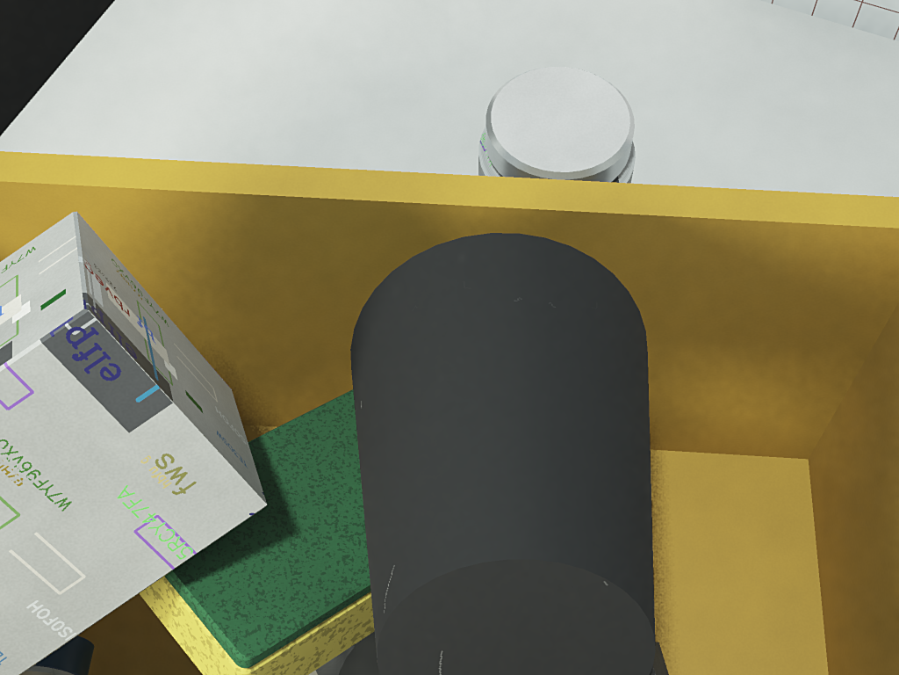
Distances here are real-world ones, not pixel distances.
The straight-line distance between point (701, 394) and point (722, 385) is 1 centimeter.
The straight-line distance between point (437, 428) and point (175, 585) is 11 centimeters.
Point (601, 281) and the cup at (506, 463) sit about 8 centimeters from each other.
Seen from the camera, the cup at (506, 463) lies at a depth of 27 centimeters.
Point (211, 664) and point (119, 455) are 8 centimeters apart.
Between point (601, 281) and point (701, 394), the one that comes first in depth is point (601, 281).
